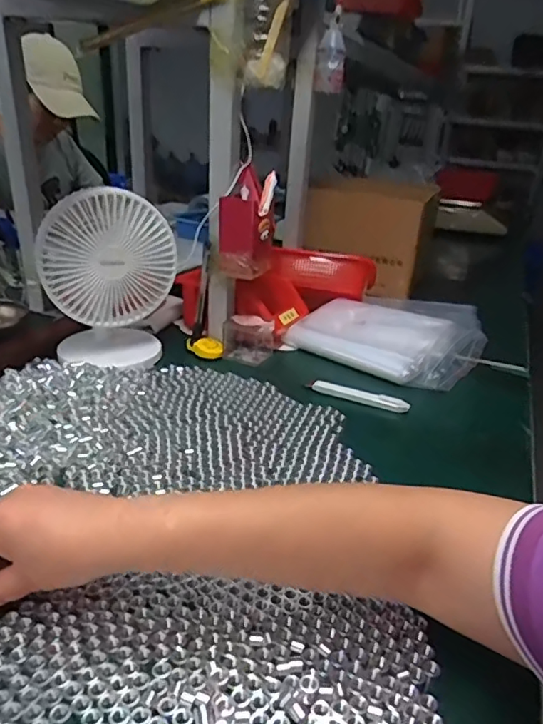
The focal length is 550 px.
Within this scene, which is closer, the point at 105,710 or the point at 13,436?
the point at 105,710

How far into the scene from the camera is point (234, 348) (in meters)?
0.846

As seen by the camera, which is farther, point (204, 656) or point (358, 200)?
point (358, 200)

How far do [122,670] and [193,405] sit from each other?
345 millimetres

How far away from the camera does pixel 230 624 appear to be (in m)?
0.365

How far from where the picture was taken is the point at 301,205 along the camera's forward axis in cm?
108.5

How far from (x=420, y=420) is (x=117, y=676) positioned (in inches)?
18.47

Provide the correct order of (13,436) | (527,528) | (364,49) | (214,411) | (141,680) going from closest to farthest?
(527,528) → (141,680) → (13,436) → (214,411) → (364,49)

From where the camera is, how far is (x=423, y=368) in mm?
721

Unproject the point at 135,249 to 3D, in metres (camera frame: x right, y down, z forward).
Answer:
(-0.166, -0.136, 0.703)

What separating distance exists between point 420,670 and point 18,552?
0.267 meters

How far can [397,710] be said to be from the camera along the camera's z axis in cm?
30.9

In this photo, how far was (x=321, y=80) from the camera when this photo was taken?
94.4cm

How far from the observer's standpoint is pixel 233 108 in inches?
28.09

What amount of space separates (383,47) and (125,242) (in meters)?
1.026

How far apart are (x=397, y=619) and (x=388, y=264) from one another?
31.74 inches

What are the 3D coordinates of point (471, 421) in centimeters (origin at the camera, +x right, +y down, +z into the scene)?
(24.9, 7.4, 67.3)

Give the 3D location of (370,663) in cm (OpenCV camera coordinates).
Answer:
(6.5, 19.7, 34.0)

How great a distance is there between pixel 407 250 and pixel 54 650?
89.4 cm

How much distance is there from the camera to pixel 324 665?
0.338m

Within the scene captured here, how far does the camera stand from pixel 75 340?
0.786 meters

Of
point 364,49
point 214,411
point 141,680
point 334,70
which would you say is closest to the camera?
point 141,680

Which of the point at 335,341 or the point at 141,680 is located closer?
the point at 141,680
